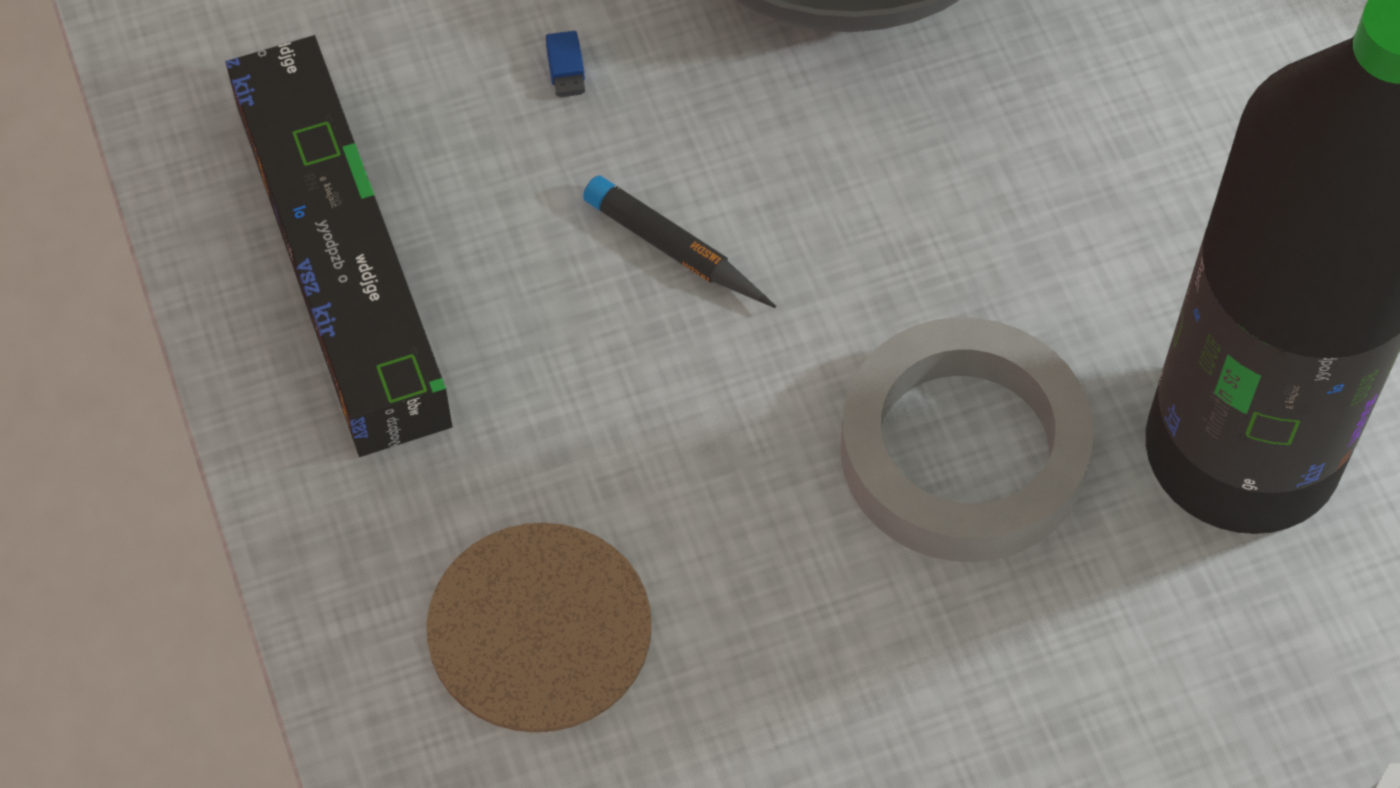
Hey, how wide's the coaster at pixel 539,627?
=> I'd estimate 0.10 m.
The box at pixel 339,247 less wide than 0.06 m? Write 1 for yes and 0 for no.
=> 1
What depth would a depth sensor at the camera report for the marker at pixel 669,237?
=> It's 1.23 m away.
